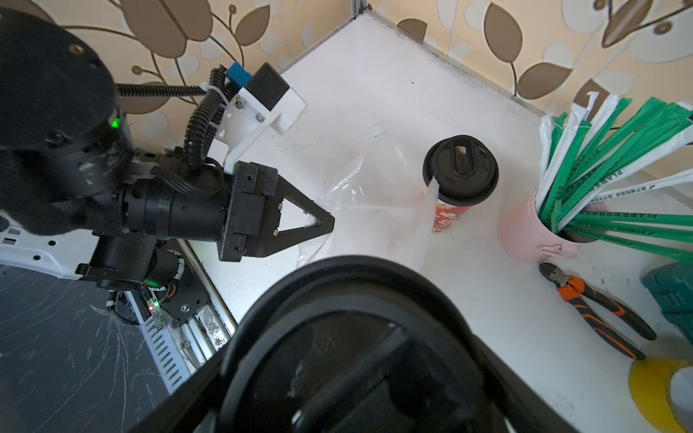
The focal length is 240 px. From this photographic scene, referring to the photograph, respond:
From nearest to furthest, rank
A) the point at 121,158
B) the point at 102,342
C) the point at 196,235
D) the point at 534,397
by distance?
the point at 534,397
the point at 121,158
the point at 196,235
the point at 102,342

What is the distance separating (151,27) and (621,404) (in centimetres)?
97.6

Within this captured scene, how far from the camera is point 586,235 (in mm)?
320

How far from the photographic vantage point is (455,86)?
0.572 meters

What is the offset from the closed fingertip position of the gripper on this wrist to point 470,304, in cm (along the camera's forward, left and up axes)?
(30.3, -19.4, -8.9)

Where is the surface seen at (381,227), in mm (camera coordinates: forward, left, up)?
(459, -56, -26)

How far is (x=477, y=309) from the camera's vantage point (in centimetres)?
39.4

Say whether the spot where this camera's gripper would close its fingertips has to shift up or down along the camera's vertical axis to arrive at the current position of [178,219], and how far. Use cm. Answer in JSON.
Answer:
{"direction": "up", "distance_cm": 4.6}

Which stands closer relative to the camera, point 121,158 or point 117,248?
point 121,158

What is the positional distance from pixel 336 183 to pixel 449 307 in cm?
44.3

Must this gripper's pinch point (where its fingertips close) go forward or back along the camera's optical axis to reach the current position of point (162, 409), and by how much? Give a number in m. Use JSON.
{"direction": "back", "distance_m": 0.031}

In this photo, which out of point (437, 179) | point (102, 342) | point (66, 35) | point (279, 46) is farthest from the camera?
point (279, 46)

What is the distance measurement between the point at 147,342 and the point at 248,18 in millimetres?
666

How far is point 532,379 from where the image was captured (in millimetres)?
354

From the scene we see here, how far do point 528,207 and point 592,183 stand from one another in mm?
73

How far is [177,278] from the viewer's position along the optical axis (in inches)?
17.43

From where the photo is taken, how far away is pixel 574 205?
0.329m

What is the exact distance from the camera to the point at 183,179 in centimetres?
16.4

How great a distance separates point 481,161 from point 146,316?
1.925 ft

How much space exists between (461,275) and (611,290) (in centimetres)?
22.8

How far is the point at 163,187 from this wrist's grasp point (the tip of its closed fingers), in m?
0.162

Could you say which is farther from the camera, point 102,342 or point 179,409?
point 102,342

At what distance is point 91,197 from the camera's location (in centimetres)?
15.0

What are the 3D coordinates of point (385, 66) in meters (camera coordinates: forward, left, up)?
(0.614, -0.085, 0.345)

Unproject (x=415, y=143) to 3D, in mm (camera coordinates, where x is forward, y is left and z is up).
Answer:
(522, -138, 138)

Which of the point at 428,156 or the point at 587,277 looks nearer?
the point at 428,156

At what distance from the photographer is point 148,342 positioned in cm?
41.7
